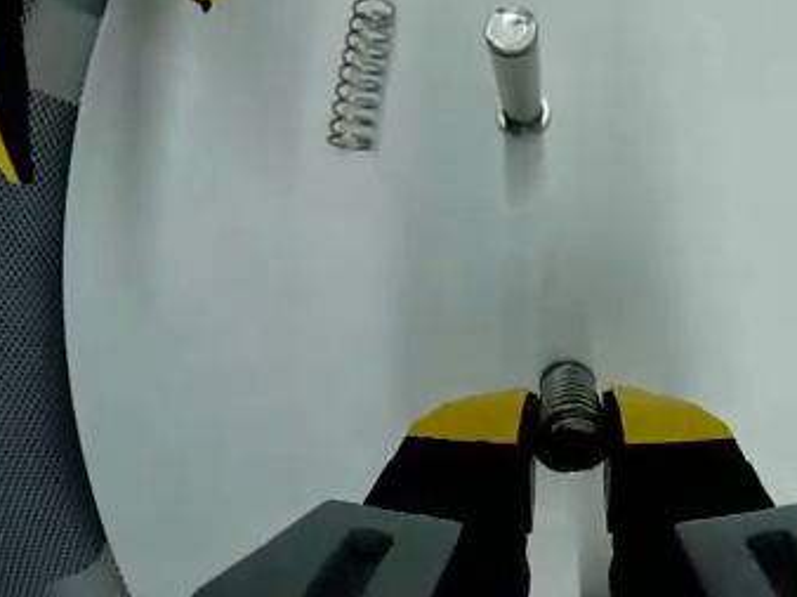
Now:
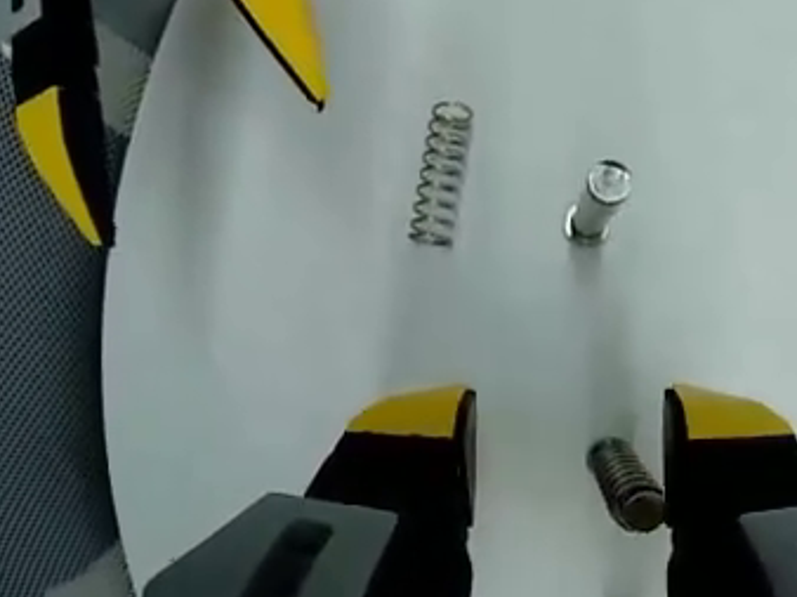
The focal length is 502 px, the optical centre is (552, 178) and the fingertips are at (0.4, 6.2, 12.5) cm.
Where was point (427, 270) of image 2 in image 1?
[350, 176]
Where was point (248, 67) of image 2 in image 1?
[182, 10]
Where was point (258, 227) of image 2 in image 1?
[189, 162]
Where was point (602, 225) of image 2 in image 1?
[538, 107]
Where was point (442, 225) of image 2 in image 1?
[363, 126]
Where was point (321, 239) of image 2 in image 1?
[247, 161]
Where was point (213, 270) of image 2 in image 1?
[152, 215]
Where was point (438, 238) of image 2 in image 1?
[360, 140]
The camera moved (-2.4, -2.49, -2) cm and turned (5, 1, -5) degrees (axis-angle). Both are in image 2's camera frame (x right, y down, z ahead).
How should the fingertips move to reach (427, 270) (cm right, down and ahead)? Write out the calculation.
In image 1: (350, 176)
Lens distortion: small
Without the rotation = (350, 176) rotated by (-5, -1, 5) degrees = (338, 202)
Parallax in x = 338 − 427 = -89 px
Pixels from centre = 338 − 552 = -214 px
Depth = (focal length × move right − pixels from centre × move ahead) / parallax = (502 × (-2.4) − (-214) × (-2)) / (-89) = (-1204.8 − 428) / (-89) = -1632.8 / (-89) = 18.3 cm
Right of the camera ≈ -4.7 cm
Down from the camera ≈ 3.5 cm
Offset = (right, down, depth) − fingertips = (-4.7, 3.5, 18.3) − (0.4, 6.2, 12.5) = (-5.1, -2.7, 5.8) cm
If I closed now, would that point be between the fingertips? no
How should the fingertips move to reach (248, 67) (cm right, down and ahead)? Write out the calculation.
In image 1: (182, 10)
Lens distortion: too large to triangulate
Depth ≈ 19.5 cm
Right of the camera ≈ -13.9 cm
Down from the camera ≈ -5.1 cm
Offset = (right, down, depth) − fingertips = (-13.9, -5.1, 19.5) − (0.4, 6.2, 12.5) = (-14.3, -11.3, 7.0) cm
If I closed now, would that point be between the fingertips? no
